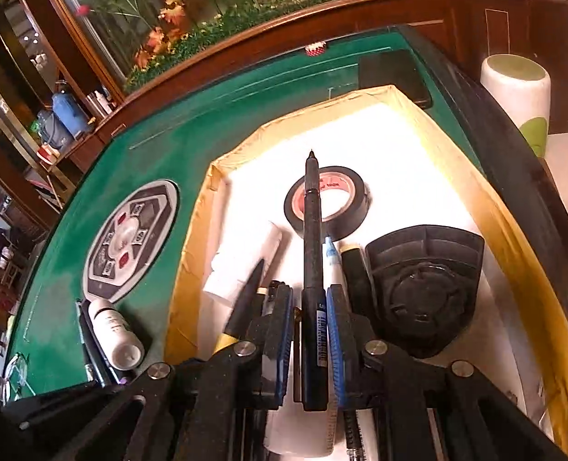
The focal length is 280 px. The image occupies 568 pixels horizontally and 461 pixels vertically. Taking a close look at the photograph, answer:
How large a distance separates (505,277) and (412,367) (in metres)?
0.083

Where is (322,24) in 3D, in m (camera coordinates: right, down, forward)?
(0.137, -0.825, 0.904)

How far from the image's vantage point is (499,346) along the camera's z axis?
4.05 inches

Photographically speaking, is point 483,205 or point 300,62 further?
point 300,62

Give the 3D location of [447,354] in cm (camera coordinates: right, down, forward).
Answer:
(8.1, 6.4, 11.5)

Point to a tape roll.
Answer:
(328, 202)

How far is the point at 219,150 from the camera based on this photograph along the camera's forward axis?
346mm

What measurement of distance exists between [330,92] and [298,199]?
0.199 metres

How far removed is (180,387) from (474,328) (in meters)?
0.135

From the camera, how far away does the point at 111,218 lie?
0.382 meters

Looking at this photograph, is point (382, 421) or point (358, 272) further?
point (358, 272)

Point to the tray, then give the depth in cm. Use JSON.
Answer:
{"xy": [202, 231], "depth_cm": 22.0}

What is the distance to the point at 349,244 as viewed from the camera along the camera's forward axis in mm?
180

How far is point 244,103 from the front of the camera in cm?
40.9

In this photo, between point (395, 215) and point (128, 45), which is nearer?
point (395, 215)

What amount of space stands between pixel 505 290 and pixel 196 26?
145.6cm

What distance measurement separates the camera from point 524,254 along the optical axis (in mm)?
86

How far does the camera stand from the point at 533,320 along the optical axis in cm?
8.1

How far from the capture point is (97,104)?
129.5 cm
